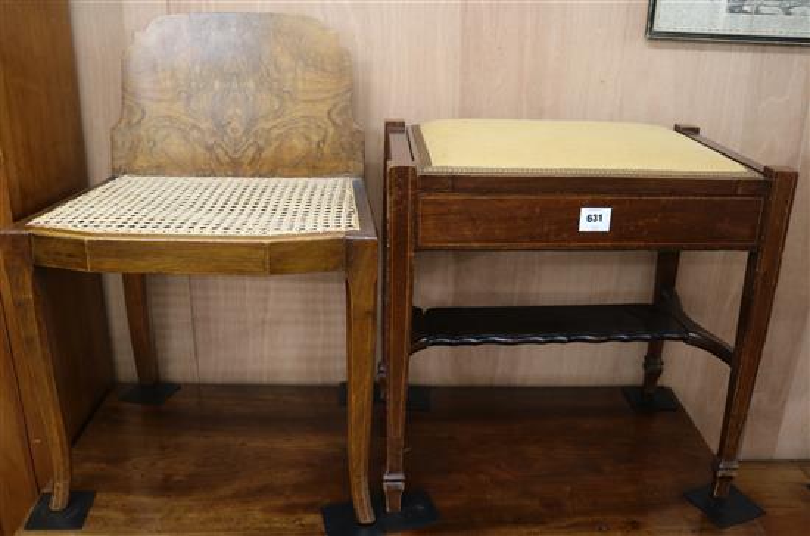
| the tapered stool leg at pixel <753, 327> major axis length | 0.46 metres |
| the stool leg at pixel <398, 327> physical width | 0.04 metres |
| approx. length of the padded seat cushion at pixel <564, 149> | 0.46 metres |
| the tapered stool leg at pixel <753, 327> span across | 0.04 metres |
| true width of the mahogany stool | 0.52 metres |
| distance between the tapered stool leg at pixel <753, 327> and the padded seat cushion at pixel <564, 149> | 0.36 metres |
